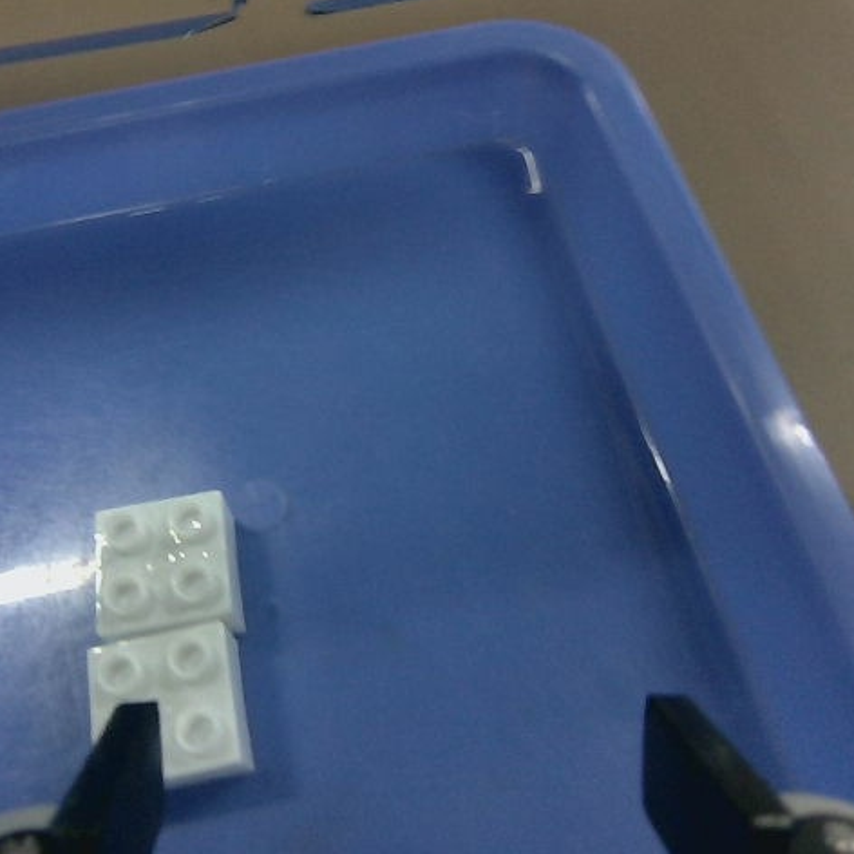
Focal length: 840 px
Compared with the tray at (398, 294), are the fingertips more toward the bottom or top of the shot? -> bottom
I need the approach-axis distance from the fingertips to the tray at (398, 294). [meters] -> approximately 0.109 meters
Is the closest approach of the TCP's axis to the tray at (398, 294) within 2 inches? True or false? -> false
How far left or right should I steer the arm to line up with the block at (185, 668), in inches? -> left: 1.8 inches
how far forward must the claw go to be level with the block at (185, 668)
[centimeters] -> approximately 3.1 centimeters
